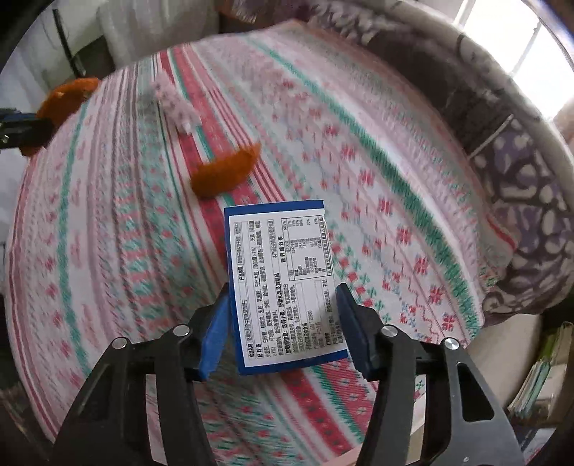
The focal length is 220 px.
Operator: How far does the small blue-edged carton at (283, 283) lie from the point of view of this shot (centimeters)? Return JSON.
Robot: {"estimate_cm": 11.3}
Operator: What distance separates point (200, 196) from the camera (centimeters)? Return JSON.
Robot: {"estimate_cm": 16.3}
Operator: Judging from the image, how far is point (300, 89) from the small blue-edged carton at (283, 283) (centimeters)? Return JSON.
Robot: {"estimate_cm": 21.6}
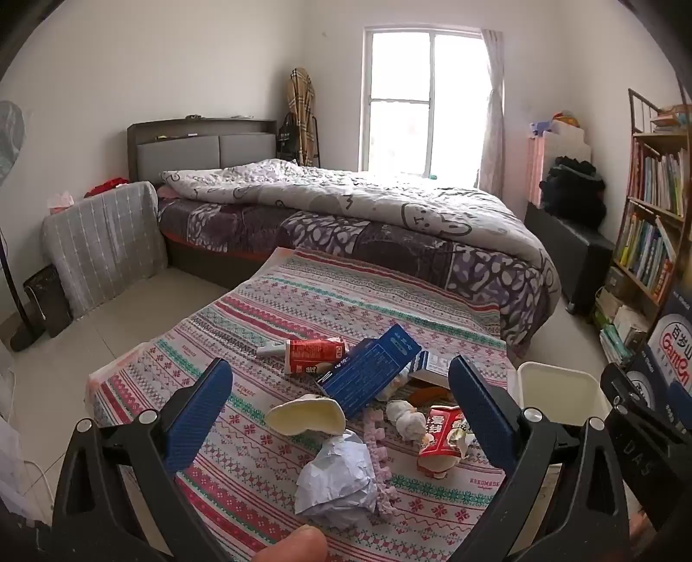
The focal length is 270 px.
Operator: How far does the crumpled gray paper at (335, 478) lie from the point of view of this shot (centimeters)? Return JSON.
Robot: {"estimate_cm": 20.0}
Operator: What distance separates point (363, 67) from the camera (centimeters)? Return JSON.
Robot: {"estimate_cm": 212.0}
Operator: Judging from the image, how far is point (193, 255) from the crumpled gray paper at (335, 478) (centimeters)? Return JSON.
Robot: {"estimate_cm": 122.9}
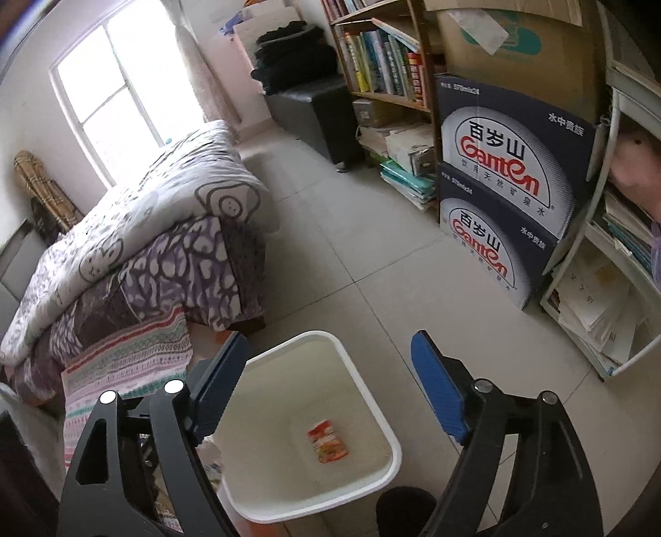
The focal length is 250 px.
Operator: How far does point (528, 153) lie from the point of view of this shot (centimeters)? Return JSON.
Robot: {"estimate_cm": 31.0}
Operator: What distance separates the red snack bag at (327, 441) from the camera (centimeters)? Return JSON.
Robot: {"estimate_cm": 40.4}
Operator: Judging from the image, how far is the white bin at (303, 392) from the red snack bag at (327, 441) (centimeters)? Return JSON.
Robot: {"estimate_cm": 12.5}
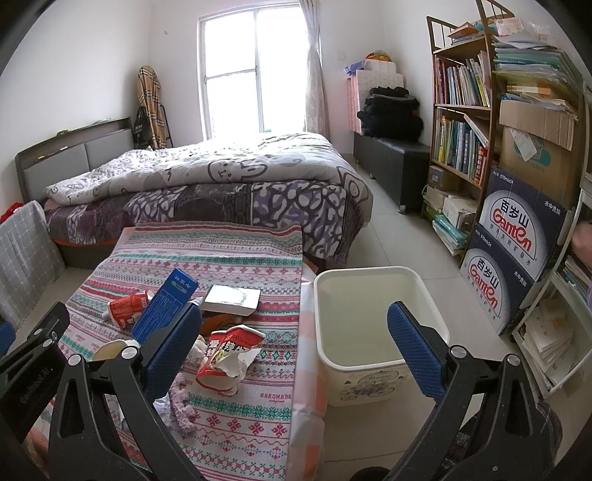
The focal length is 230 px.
Operator: How far does point (431, 117) lie from the point of view of this shot (centimeters)? Return JSON.
Robot: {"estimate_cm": 130.9}
Operator: What distance separates the white bin at (333, 296) from the camera (centimeters)? Return JSON.
Robot: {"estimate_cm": 47.0}
Operator: Judging from the image, how far is point (359, 248) from the white bin at (333, 296) (centimeters)? Return JSON.
Robot: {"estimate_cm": 57.3}
